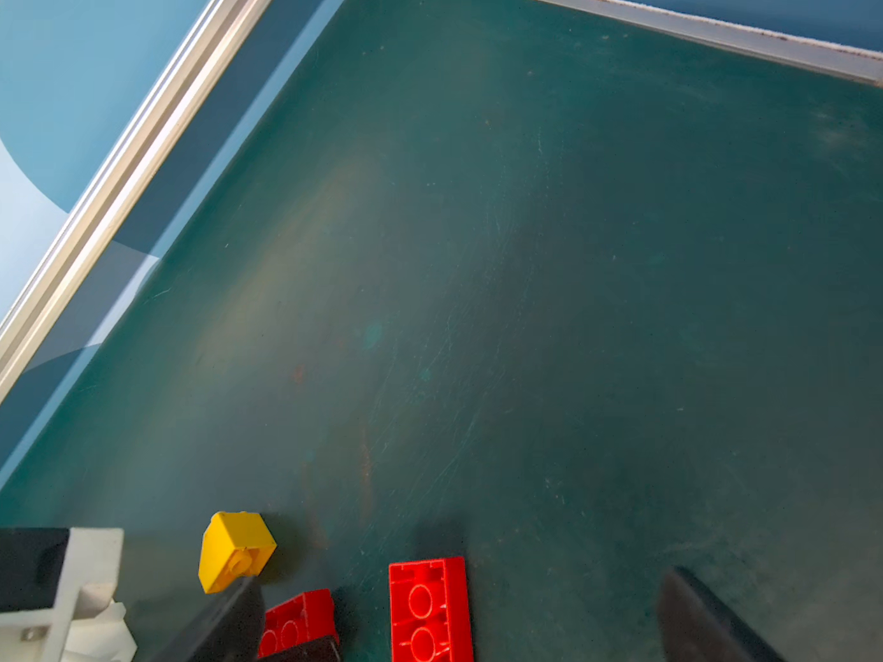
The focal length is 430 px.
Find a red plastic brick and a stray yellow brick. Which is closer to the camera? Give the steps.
Red plastic brick: at (430, 608), depth ≈ 19.3 cm
Stray yellow brick: at (239, 545), depth ≈ 25.7 cm
Comparison: 19.3 < 25.7
Closer: red plastic brick
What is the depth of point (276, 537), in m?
0.277
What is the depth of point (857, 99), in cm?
18.3
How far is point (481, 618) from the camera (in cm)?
20.0
